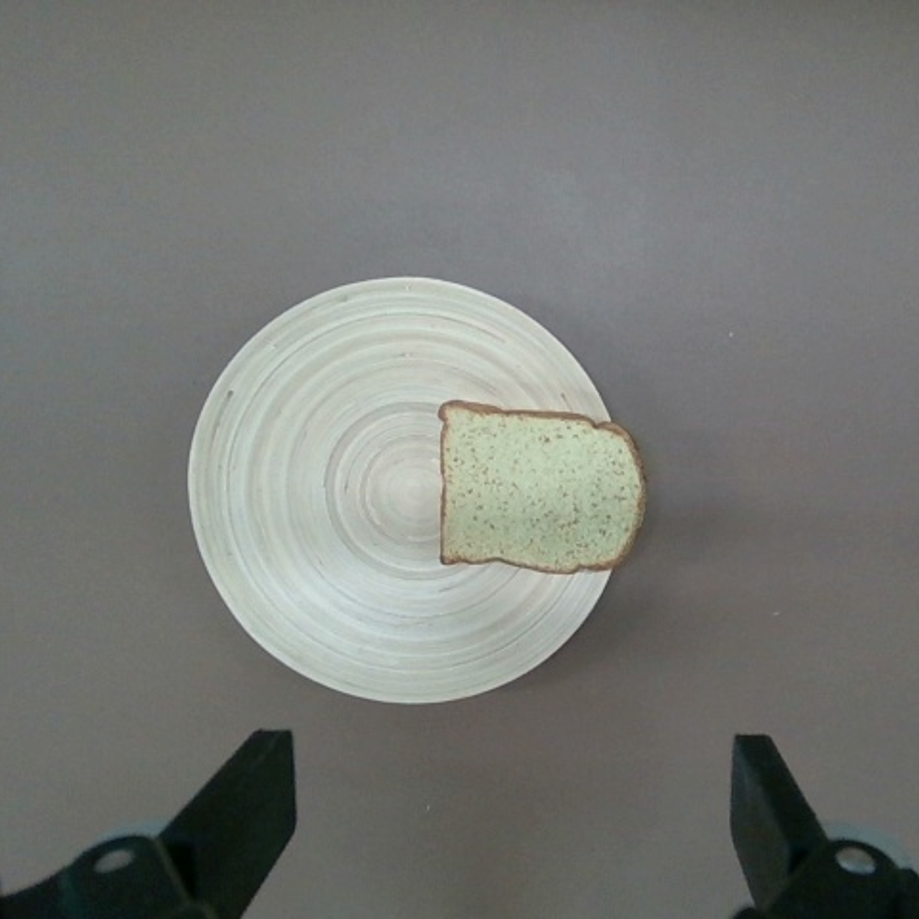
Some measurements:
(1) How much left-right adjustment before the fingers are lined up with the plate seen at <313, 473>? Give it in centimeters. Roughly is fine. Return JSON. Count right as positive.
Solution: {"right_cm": -17}
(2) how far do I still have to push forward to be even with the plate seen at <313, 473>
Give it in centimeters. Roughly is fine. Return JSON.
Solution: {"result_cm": 37}
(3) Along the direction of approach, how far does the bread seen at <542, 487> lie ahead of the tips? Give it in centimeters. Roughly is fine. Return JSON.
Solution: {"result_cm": 34}
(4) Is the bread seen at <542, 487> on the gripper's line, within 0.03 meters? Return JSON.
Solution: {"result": true}
